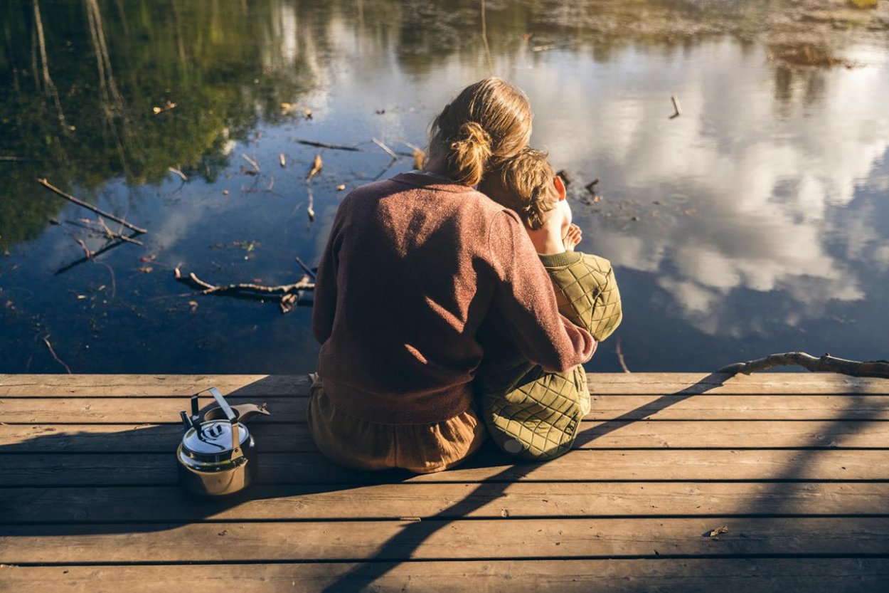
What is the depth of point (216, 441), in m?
2.06
